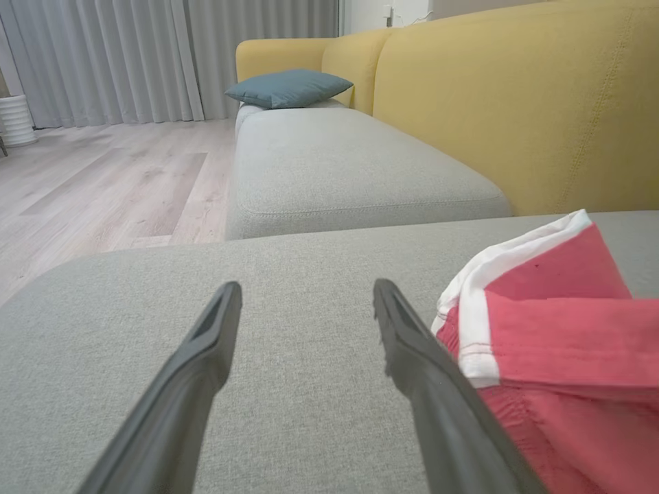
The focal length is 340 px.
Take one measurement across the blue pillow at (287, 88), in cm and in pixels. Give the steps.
True size: about 66.1 cm
Endpoints: (224, 92), (352, 85)
Size in the image = sqrt((352 - 224)^2 + (92 - 85)^2) = 128 px
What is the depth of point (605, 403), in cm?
15.1
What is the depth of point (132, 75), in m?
3.108
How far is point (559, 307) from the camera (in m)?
0.178
